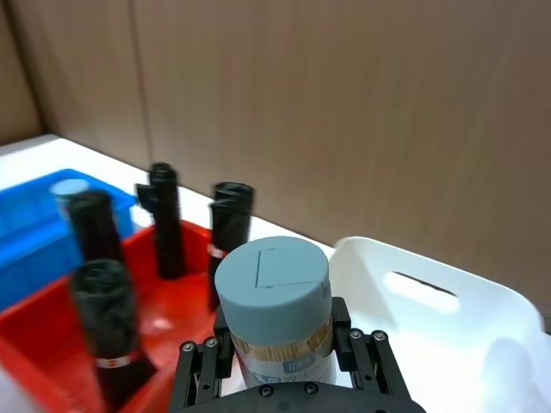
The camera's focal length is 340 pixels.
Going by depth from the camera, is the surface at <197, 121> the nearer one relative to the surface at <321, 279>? no
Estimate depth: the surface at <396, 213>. 46.8 cm.
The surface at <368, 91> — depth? The surface at <368, 91> sits about 41.8 cm away.
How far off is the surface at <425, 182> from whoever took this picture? Its depth is about 42.8 cm.
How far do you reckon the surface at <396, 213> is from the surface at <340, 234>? Just about 10.0 cm.
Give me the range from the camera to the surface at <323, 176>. Roughly 50.7 cm from the viewpoint.
